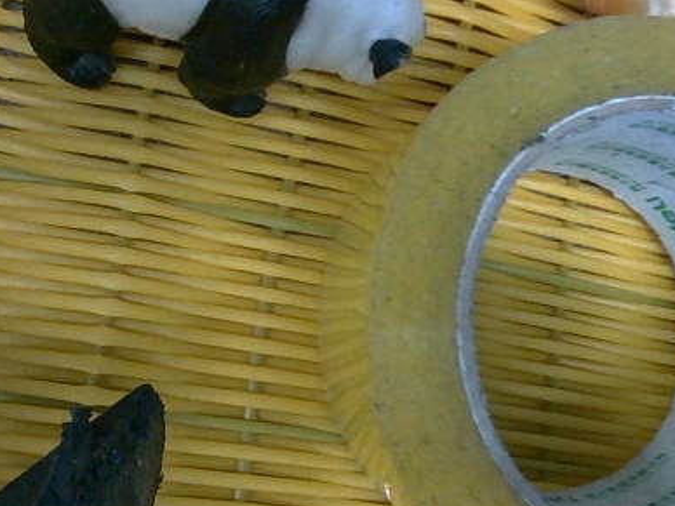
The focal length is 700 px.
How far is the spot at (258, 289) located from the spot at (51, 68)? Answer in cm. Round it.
Approximately 6 cm
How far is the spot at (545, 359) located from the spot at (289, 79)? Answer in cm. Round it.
Approximately 9 cm
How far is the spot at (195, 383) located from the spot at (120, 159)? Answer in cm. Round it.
Approximately 5 cm
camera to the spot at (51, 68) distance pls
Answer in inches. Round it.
Approximately 6 in
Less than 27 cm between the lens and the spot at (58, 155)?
Yes
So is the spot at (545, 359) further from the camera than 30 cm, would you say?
No
